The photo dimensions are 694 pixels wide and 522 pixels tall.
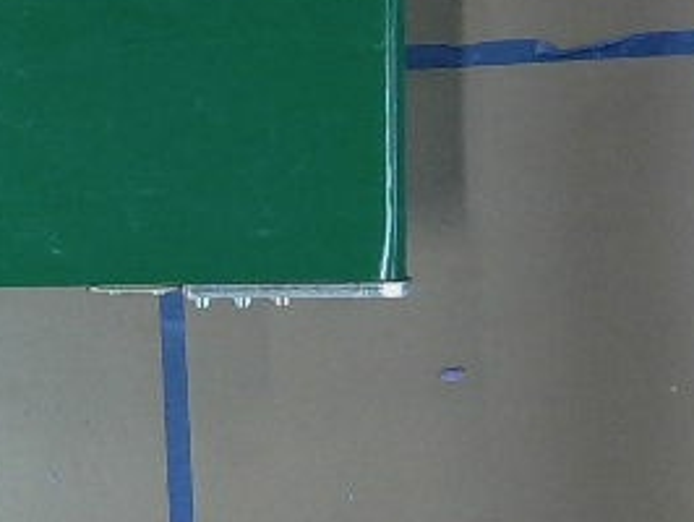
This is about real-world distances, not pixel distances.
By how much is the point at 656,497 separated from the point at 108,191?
274mm

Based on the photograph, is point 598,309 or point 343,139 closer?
point 343,139

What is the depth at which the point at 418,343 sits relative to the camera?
515mm

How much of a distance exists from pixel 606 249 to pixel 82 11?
0.243 meters

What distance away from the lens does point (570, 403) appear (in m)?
0.528

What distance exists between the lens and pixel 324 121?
420 mm

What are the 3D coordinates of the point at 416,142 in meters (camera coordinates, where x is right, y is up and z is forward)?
(0.028, 0.049, 0.501)

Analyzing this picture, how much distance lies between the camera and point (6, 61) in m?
0.403

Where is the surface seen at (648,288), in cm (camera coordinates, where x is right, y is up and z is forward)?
(12.4, -1.0, 52.5)

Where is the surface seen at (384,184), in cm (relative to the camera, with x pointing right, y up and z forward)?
(1.3, 2.7, 42.5)

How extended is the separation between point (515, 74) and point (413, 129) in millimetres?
48

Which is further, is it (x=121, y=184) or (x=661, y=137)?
(x=661, y=137)

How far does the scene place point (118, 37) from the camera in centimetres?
40.7

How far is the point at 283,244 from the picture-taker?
422 mm

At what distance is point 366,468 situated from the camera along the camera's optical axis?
1.707 ft

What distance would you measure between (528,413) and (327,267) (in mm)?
144

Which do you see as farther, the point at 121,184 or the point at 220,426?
the point at 220,426

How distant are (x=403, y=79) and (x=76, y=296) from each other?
0.165 metres

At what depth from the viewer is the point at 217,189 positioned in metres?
0.418

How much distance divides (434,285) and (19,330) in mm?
172

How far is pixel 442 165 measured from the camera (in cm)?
50.4
